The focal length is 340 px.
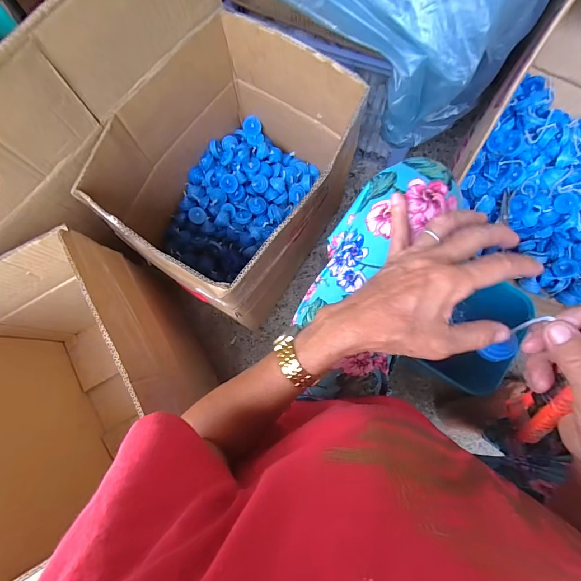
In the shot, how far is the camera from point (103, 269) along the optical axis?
1.545 ft

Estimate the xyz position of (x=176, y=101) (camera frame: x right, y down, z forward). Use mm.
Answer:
(-184, -303, 553)

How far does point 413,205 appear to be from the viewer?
0.984 feet

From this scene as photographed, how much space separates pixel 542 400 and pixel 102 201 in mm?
573

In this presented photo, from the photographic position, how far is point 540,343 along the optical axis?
0.24 meters

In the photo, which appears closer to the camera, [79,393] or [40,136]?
[40,136]

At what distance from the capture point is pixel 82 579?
0.11 meters

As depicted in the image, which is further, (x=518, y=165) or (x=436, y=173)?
(x=518, y=165)

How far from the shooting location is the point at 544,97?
670mm

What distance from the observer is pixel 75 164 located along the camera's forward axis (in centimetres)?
46.8

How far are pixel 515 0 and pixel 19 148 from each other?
59.2cm

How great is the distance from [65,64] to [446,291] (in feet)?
1.52

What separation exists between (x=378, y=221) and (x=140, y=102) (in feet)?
1.34

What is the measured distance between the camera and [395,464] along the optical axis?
0.17m

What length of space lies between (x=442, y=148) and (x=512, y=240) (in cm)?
68.4

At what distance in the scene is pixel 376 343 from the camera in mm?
238

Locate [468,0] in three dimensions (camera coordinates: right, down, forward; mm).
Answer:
(192, -313, 379)

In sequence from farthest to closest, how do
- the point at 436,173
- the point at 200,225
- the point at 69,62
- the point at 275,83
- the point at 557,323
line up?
1. the point at 200,225
2. the point at 275,83
3. the point at 69,62
4. the point at 436,173
5. the point at 557,323

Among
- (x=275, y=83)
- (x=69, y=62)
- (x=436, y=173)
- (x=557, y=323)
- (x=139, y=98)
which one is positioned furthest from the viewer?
(x=275, y=83)

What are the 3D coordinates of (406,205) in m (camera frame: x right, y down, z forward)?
(0.102, -0.074, 0.299)

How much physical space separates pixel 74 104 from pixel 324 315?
0.42 meters

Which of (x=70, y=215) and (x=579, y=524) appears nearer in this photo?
(x=579, y=524)

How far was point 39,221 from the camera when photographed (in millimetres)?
493
